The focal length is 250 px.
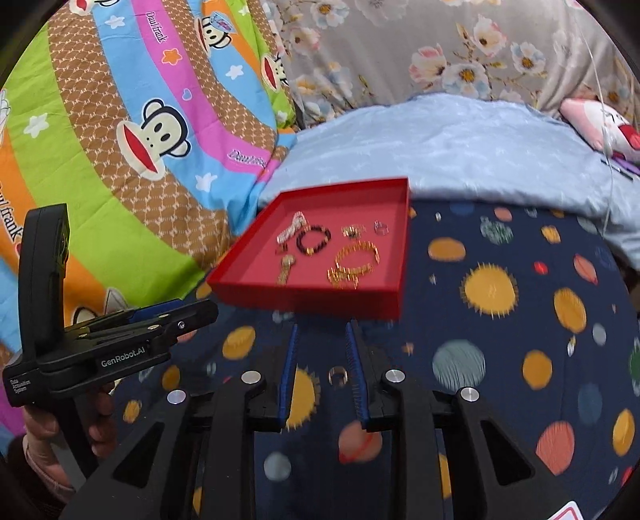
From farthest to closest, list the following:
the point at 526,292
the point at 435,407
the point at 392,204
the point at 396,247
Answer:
the point at 392,204 > the point at 396,247 > the point at 526,292 > the point at 435,407

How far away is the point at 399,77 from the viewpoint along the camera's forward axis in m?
0.794

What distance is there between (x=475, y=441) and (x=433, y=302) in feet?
0.680

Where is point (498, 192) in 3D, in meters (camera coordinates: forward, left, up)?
(0.307, -0.281, 0.122)

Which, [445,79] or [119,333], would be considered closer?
[119,333]

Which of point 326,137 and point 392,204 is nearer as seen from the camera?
point 392,204

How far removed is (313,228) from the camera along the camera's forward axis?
0.404m

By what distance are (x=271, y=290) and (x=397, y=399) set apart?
0.688 ft

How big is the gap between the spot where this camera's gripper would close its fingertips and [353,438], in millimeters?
107

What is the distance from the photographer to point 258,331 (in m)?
0.277

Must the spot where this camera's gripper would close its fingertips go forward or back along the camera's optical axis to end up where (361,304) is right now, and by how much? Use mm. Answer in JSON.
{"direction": "forward", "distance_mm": 102}

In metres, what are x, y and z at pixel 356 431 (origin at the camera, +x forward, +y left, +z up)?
(0.168, -0.028, -0.130)

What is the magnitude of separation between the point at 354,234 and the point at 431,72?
3.111 feet

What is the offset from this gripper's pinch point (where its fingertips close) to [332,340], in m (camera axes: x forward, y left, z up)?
(0.113, -0.010, -0.035)

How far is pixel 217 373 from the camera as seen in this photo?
244mm

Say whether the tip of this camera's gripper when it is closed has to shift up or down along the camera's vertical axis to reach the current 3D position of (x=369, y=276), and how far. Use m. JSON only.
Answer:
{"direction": "up", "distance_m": 0.028}

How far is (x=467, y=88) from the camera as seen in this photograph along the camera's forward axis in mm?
706

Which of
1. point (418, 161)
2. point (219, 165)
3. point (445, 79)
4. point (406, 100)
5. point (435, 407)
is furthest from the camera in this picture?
point (406, 100)

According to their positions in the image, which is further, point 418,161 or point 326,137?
point 326,137

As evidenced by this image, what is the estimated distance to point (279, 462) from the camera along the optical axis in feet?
0.521

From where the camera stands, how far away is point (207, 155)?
542 mm

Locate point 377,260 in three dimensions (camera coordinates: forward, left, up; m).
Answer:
(0.304, -0.070, 0.012)

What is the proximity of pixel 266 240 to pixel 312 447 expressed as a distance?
33.1 centimetres

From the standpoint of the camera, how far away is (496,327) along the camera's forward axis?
0.624 ft

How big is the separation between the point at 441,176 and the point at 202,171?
52.7 cm

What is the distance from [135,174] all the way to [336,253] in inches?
17.50

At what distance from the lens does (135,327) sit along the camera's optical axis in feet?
0.329
